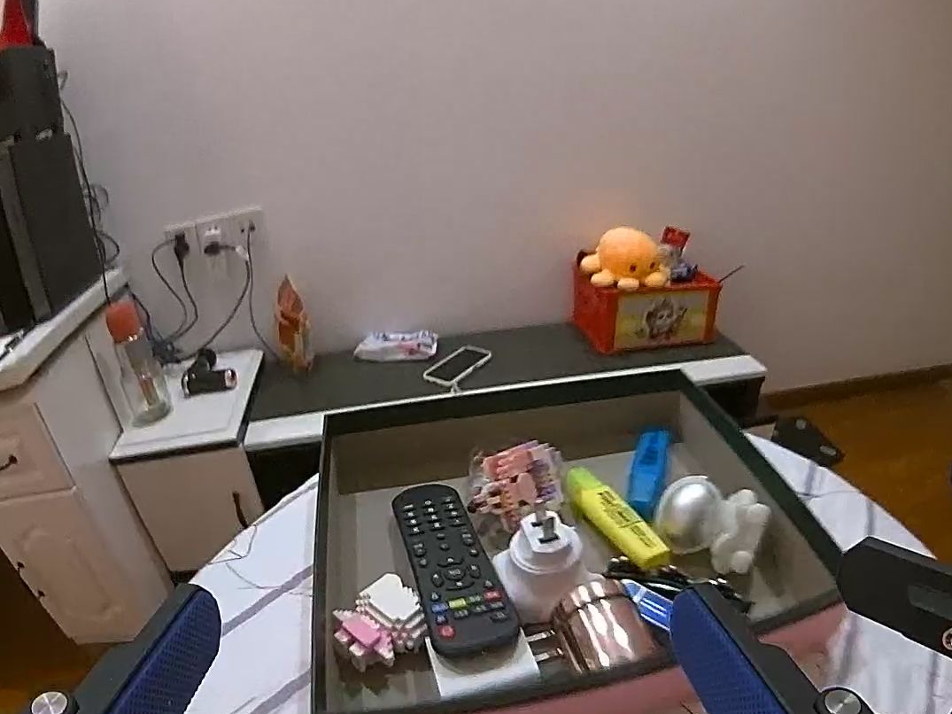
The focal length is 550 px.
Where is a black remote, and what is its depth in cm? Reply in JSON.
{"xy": [470, 616], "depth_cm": 26.0}
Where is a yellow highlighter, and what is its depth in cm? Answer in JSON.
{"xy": [613, 517], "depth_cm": 32.4}
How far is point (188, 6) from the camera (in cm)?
83.4
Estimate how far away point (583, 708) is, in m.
0.217
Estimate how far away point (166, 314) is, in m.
1.214
